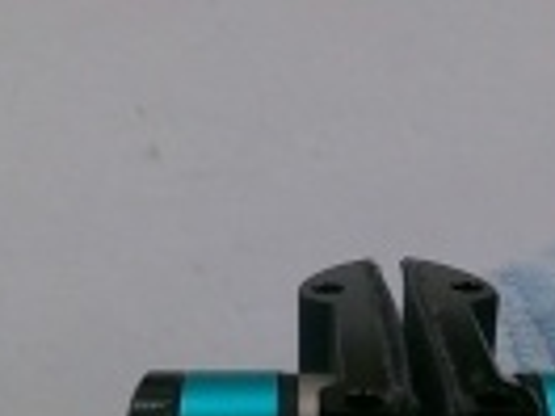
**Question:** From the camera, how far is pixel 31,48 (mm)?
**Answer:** 197 mm.

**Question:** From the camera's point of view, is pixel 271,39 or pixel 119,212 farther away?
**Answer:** Pixel 271,39.

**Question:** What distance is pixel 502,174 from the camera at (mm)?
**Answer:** 194 mm.

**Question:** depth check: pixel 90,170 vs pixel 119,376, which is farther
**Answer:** Pixel 90,170.

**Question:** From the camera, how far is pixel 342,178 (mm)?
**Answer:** 185 mm.

